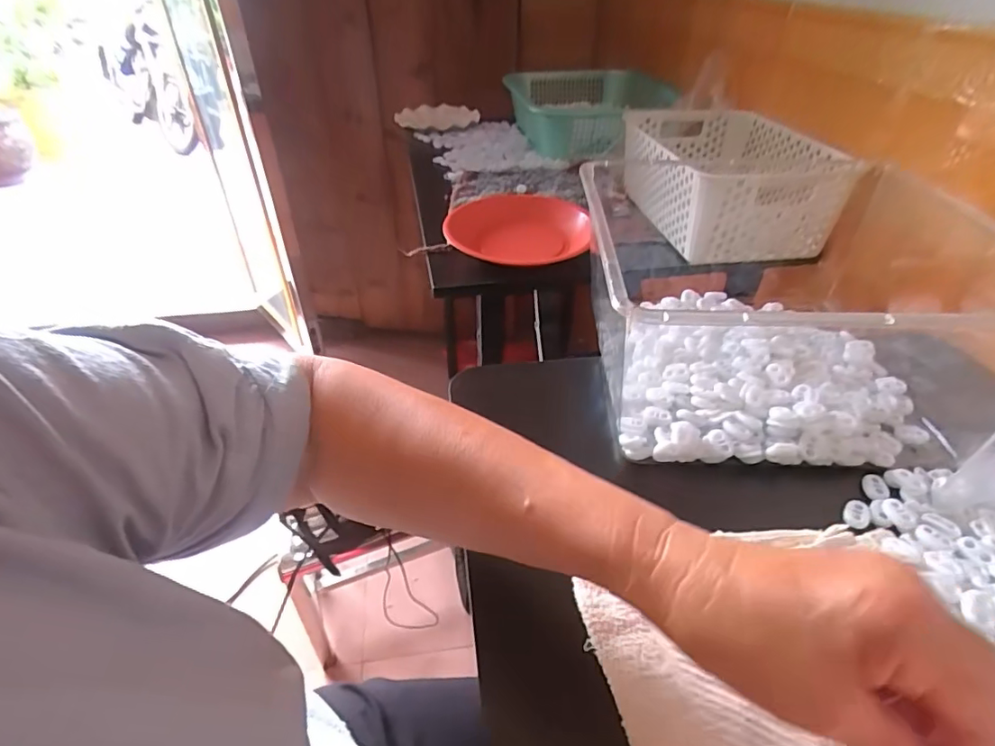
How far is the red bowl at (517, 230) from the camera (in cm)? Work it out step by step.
Edges: (442, 229), (591, 229)
Actual size: about 19.6 cm
Size in pixels = 591 - 442 = 149 px
Focal length: about 540 px
Distance = focal length * actual size / size in pixels = 540 * 19.6 / 149 = 71.0 cm
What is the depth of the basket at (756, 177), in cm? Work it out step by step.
Edges: (623, 171), (861, 175)
Actual size: about 33.0 cm
Size in pixels = sqrt((861 - 623)^2 + (175 - 171)^2) = 238 px
Distance = focal length * actual size / size in pixels = 540 * 33.0 / 238 = 74.9 cm
